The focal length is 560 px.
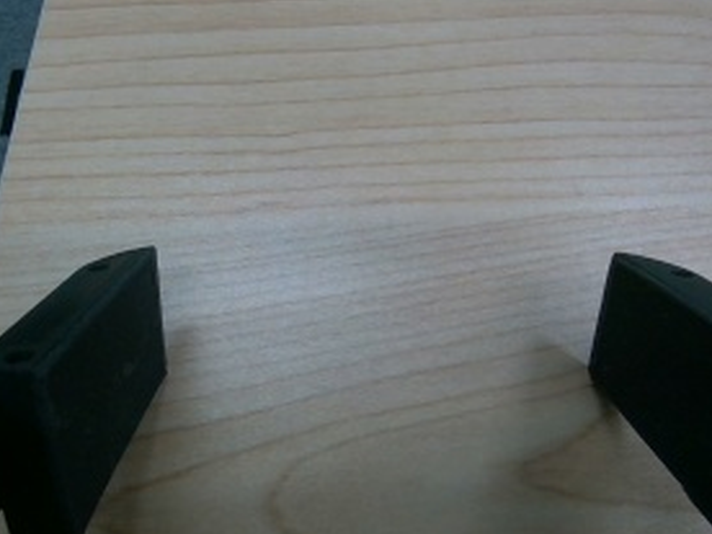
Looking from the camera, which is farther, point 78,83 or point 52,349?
point 78,83

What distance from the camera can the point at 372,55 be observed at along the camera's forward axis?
139mm

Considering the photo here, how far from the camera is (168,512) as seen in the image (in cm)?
9.1

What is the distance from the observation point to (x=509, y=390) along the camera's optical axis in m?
0.103

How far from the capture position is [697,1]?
153 millimetres

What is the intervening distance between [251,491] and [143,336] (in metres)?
0.033

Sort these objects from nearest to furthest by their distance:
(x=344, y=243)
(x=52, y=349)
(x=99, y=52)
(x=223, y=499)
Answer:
(x=52, y=349) < (x=223, y=499) < (x=344, y=243) < (x=99, y=52)

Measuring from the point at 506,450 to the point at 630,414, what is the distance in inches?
0.86

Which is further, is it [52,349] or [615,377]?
[615,377]

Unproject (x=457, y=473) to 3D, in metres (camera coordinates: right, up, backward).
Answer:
(0.017, -0.035, -0.096)

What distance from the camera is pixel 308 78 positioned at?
0.441 ft

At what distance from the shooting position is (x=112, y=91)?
0.130 metres

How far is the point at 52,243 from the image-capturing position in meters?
0.112

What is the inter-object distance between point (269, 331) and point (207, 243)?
0.023 meters

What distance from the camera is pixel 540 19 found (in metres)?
0.147

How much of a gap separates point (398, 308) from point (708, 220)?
0.069m

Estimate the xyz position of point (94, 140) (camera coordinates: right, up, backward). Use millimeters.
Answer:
(-59, 29, -124)

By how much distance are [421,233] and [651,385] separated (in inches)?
2.03

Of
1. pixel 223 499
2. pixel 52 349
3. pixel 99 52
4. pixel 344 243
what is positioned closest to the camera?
pixel 52 349

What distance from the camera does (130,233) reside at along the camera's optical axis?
0.372 ft

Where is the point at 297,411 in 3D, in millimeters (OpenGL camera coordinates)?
(-10, -26, -99)

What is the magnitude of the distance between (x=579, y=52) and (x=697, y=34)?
0.033 m
